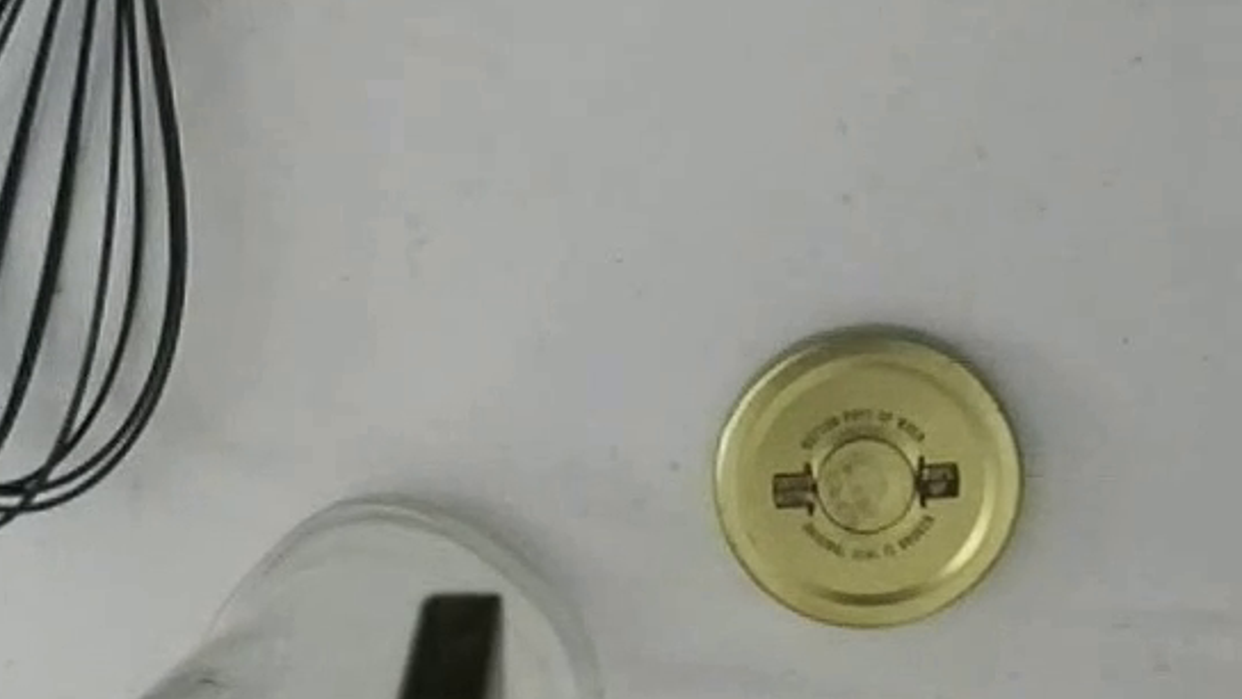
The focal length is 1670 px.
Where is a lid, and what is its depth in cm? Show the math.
Pixel: (866, 480)
Opposite edges: (715, 478), (1021, 478)
Apparent size = 1021 − 715 = 306 px
Actual size ≈ 6.6 cm
Distance = focal length × actual size ÷ apparent size = 1670 × 6.6 ÷ 306 = 36.0 cm
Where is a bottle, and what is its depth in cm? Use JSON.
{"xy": [318, 627], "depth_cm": 36.1}
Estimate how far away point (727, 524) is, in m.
0.371
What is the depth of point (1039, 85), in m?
0.351
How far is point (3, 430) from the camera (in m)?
0.371
